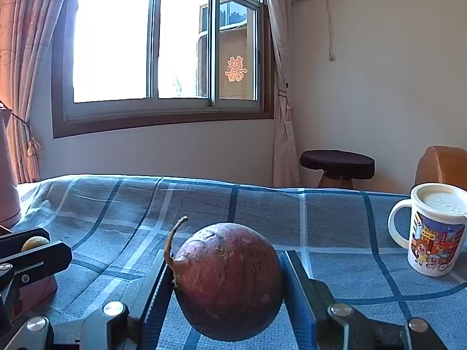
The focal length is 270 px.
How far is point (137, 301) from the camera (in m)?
0.081
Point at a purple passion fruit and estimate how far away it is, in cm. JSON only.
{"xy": [229, 282], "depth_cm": 9.0}
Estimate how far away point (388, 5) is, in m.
1.644
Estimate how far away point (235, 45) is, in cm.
204.5
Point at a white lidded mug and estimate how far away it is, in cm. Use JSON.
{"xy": [436, 231], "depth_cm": 23.8}
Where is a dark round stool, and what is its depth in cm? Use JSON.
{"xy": [338, 165], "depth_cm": 183.5}
